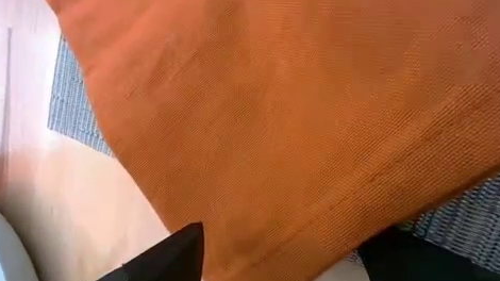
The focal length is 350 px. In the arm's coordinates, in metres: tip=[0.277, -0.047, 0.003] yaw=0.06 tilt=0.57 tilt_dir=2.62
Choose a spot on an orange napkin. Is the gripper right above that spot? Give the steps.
Orange napkin: at (310, 104)
Going straight down, the gripper lands at: (284, 237)
Error right in the picture ≈ 0.009 m
Error up in the picture ≈ 0.042 m
Picture right, in the arm's axes = (cos(yaw), sin(yaw)) = (cos(0.06), sin(0.06)) = (0.998, 0.060)
Picture up, in the arm's axes = (-sin(yaw), cos(yaw)) = (-0.060, 0.998)
Move = error right * picture right + error up * picture up = 0.009 * (0.998, 0.060) + 0.042 * (-0.060, 0.998) = (0.006, 0.042) m
New position = tip + move = (0.277, -0.047) + (0.006, 0.042) = (0.283, -0.005) m
Distance to move = sqrt(0.006^2 + 0.042^2) = 0.042 m
Lined up (within 0.02 m)? 0.042 >= 0.02, so no
